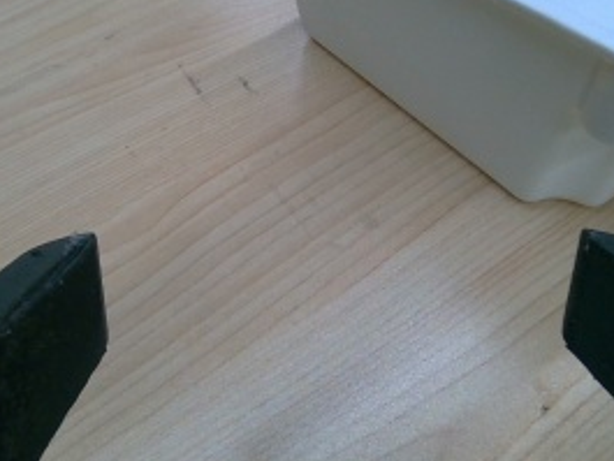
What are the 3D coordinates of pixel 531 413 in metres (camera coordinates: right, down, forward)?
(0.064, 0.052, 0.147)

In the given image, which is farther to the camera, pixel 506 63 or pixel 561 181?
pixel 561 181

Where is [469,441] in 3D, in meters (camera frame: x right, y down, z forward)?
(0.046, 0.060, 0.145)

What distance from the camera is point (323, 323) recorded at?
0.171m

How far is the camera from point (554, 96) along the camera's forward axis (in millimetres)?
137

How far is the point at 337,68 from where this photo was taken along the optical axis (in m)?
0.241

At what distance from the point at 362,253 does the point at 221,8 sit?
18.1 centimetres

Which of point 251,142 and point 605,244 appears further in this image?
point 251,142

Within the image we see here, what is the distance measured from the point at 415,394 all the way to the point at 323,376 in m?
0.029

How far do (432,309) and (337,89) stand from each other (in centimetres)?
11.5

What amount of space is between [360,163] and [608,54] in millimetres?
105

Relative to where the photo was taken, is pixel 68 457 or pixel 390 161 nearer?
pixel 68 457

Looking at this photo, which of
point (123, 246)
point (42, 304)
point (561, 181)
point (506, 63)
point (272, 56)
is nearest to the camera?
point (42, 304)

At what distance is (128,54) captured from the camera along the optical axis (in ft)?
0.884

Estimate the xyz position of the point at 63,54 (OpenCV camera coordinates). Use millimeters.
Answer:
(-139, -101, 278)

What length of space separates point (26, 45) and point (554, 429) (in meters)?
0.323

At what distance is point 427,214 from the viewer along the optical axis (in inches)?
7.44

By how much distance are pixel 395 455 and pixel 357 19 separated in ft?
0.523

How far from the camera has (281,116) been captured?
8.97 inches

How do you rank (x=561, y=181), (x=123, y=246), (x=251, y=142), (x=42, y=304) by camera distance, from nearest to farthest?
1. (x=42, y=304)
2. (x=561, y=181)
3. (x=123, y=246)
4. (x=251, y=142)

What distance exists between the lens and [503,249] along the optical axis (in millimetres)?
178

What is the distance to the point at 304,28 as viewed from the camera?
0.262m

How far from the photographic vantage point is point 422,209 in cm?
19.1
